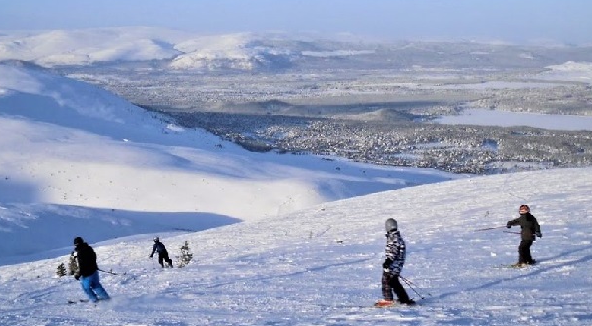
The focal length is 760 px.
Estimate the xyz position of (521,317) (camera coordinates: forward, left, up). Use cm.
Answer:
(902, -267, -183)

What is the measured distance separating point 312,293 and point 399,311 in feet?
6.50

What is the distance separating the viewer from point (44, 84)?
62198mm

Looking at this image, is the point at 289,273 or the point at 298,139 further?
the point at 298,139

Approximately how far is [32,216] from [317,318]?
20.9 metres

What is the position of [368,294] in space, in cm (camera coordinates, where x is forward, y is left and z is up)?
(1108, -106, -192)

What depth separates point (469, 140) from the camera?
203 ft

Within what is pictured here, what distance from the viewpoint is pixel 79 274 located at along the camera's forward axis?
11220 mm

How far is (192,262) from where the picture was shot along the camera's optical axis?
15.6 m

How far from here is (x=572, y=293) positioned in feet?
33.7

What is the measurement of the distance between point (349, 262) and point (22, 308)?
19.1 ft

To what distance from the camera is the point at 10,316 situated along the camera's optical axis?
10502mm

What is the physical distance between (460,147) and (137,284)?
48989 mm

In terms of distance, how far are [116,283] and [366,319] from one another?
5.88 metres

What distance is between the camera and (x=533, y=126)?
74.3 m

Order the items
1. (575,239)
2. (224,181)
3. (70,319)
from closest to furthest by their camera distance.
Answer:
1. (70,319)
2. (575,239)
3. (224,181)

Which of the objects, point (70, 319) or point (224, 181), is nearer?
point (70, 319)

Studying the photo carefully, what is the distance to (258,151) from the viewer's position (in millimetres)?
53025

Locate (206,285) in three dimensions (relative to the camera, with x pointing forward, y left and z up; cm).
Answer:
(1261, 151, -205)

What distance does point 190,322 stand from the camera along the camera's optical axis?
9653 millimetres

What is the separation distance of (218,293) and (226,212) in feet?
72.2

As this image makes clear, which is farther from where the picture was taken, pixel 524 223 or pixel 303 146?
pixel 303 146

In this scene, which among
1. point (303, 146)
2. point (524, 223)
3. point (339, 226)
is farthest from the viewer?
point (303, 146)
